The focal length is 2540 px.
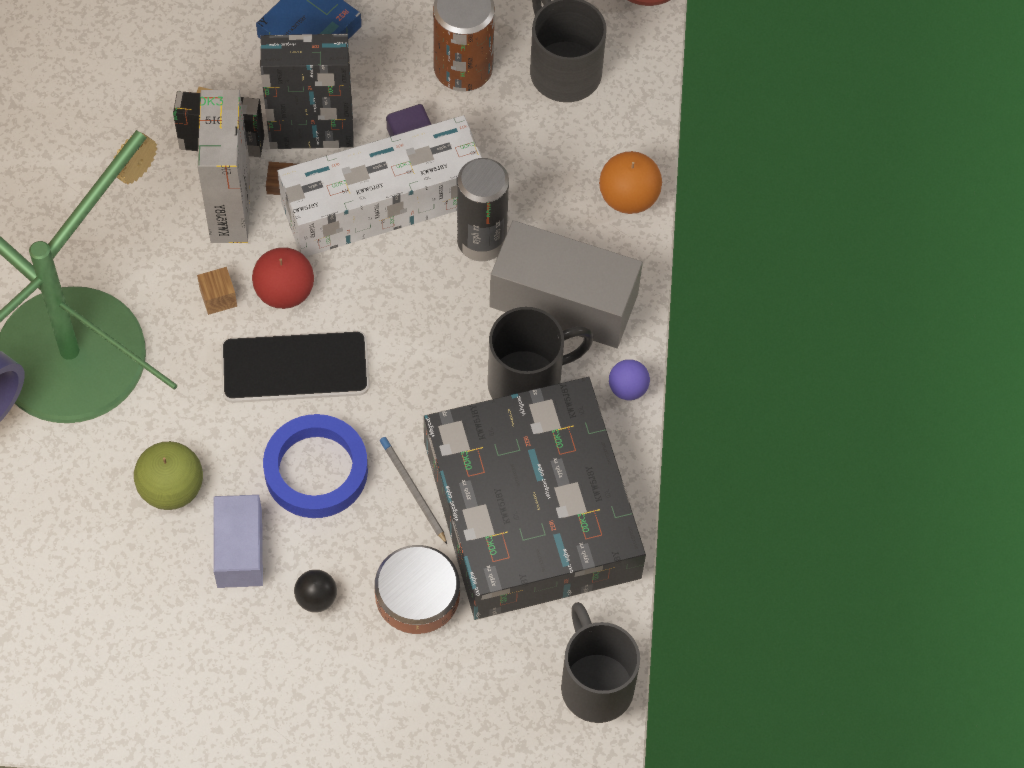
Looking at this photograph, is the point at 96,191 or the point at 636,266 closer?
the point at 96,191

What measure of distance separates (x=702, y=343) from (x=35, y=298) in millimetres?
1239

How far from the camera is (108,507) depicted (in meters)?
2.579

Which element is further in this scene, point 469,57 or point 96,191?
point 469,57

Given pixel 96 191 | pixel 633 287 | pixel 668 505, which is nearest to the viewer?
pixel 96 191

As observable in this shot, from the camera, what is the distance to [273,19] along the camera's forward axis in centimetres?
280.8

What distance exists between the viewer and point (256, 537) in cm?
251.7

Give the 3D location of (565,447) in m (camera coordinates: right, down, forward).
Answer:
(0.054, 0.064, 2.547)

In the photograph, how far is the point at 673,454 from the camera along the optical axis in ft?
11.665

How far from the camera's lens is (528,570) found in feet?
8.164

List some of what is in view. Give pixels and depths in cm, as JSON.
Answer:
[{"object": "pencil", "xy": [413, 488], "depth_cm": 258.7}, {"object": "can", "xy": [482, 208], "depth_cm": 260.7}]

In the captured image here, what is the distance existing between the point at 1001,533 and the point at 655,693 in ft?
1.774

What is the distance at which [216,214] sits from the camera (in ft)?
8.727

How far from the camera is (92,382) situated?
2624 millimetres

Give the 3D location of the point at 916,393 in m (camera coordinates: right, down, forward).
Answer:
(0.575, 0.014, 3.606)

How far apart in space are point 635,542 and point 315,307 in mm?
445

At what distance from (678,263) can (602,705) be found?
4.419 ft

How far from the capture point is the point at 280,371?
2641 mm
